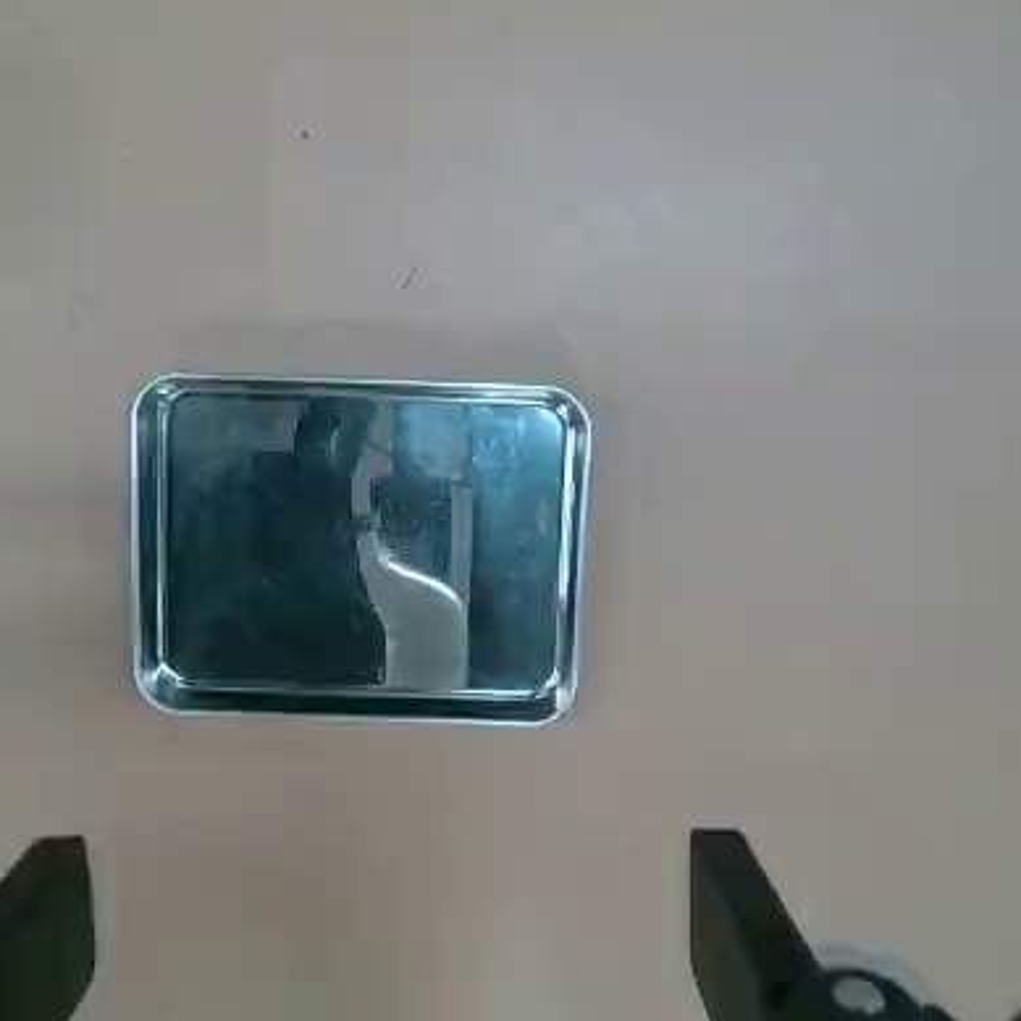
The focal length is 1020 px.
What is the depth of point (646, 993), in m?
0.656
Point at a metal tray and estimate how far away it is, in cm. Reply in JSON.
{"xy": [360, 549], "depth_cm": 60.9}
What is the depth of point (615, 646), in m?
0.624
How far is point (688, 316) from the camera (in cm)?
59.5
